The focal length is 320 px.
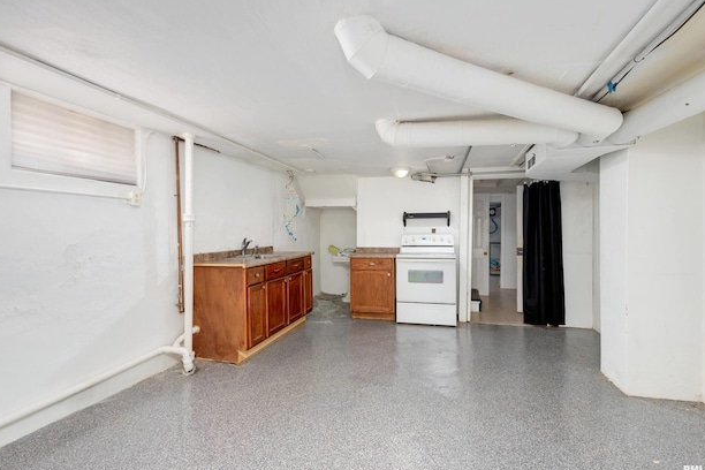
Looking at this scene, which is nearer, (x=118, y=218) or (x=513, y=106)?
(x=513, y=106)

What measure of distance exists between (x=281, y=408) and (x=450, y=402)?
1206 mm

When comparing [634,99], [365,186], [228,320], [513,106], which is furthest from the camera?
[365,186]

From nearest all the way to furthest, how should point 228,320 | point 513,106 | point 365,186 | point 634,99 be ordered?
point 513,106 < point 634,99 < point 228,320 < point 365,186

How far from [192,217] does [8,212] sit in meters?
1.17

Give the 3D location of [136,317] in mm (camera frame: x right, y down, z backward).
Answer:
(-1785, 680, -2614)

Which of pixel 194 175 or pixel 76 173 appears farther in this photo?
pixel 194 175

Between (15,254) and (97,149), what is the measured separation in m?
0.89

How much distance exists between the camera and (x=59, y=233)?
2.09 metres

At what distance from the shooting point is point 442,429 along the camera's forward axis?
1975 mm

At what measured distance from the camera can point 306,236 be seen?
5590 mm

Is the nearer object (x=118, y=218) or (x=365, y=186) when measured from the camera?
(x=118, y=218)

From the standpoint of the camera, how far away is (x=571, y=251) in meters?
4.05

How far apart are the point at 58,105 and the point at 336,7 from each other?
2.08m

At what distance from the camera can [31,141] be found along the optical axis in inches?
78.0

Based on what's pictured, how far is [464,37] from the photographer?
1.45 meters

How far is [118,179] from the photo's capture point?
249 cm

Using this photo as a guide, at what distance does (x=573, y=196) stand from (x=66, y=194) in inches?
202

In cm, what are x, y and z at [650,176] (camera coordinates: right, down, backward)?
(218, -43, -230)

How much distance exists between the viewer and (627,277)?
2.37 m

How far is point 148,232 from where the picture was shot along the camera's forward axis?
2705 mm

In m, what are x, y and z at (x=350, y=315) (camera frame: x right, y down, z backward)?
(-0.02, 1.18, -4.67)

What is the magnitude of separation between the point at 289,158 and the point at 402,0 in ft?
9.08
